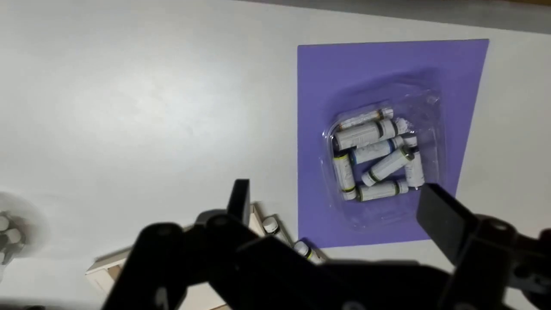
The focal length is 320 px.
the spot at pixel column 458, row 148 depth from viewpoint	488 millimeters
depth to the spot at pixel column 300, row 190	491 millimeters
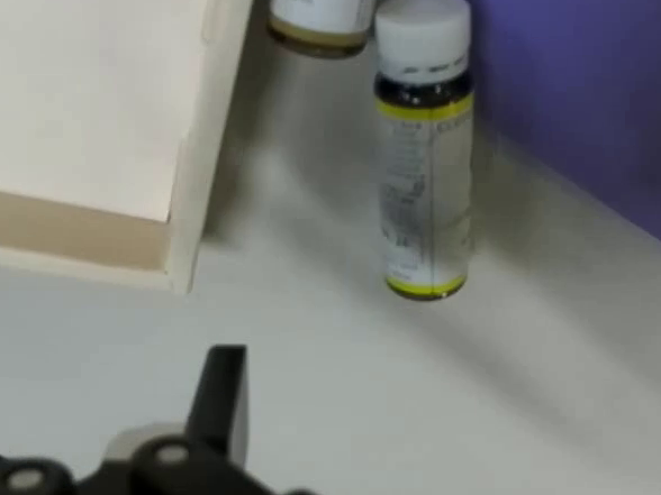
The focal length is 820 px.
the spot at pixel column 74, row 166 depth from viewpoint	220 millimeters
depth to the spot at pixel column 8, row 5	195 millimeters
